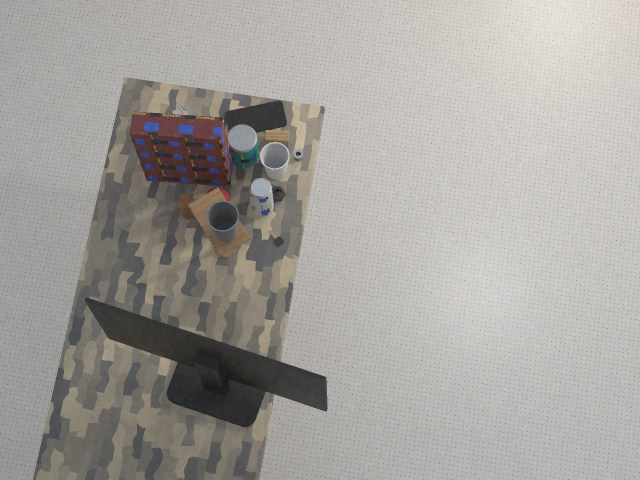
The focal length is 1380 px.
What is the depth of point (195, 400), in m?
3.238
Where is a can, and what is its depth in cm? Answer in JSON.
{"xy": [261, 196], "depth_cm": 326.3}
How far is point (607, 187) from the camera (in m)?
4.058
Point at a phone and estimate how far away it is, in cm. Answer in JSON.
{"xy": [258, 116], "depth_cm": 346.4}
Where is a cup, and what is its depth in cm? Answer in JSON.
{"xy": [275, 159], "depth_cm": 342.1}
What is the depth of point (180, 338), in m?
2.930
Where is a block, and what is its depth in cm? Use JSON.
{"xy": [277, 137], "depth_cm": 341.1}
